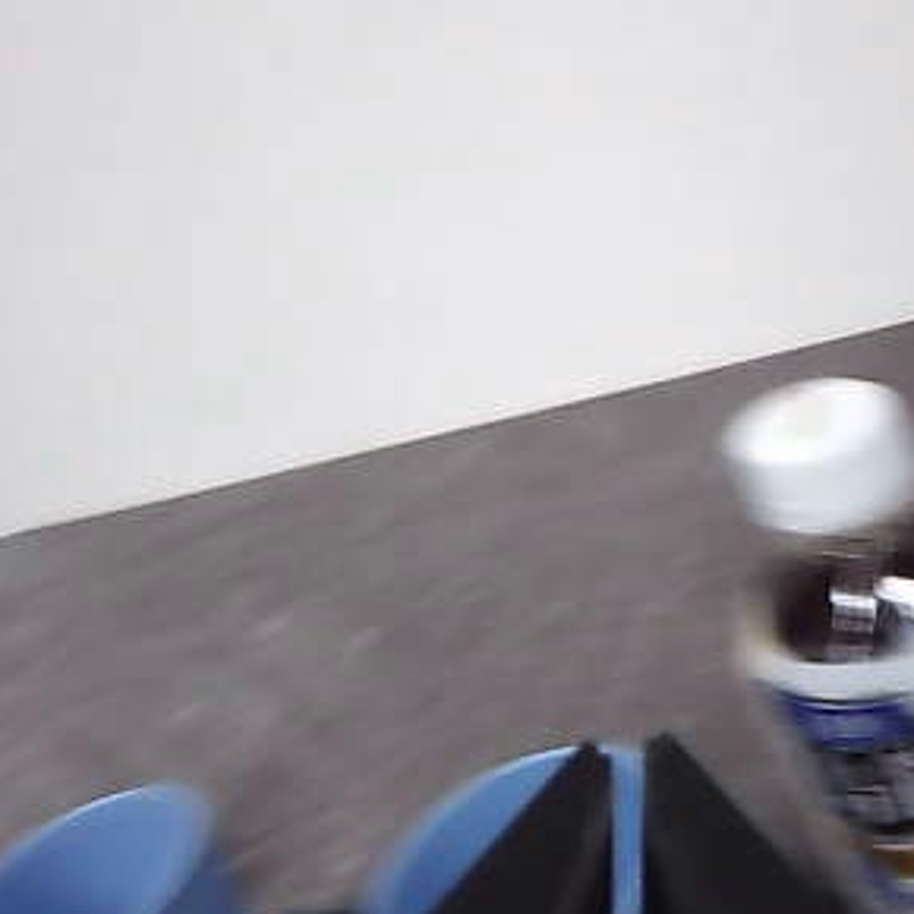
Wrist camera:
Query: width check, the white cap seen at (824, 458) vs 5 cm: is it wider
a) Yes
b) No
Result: b) No
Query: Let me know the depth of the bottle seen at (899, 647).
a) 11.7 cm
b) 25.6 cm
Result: b) 25.6 cm
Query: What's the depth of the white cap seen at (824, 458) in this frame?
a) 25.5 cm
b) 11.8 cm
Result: a) 25.5 cm
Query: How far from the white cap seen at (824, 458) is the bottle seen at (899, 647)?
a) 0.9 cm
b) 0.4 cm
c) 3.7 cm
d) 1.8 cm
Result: c) 3.7 cm
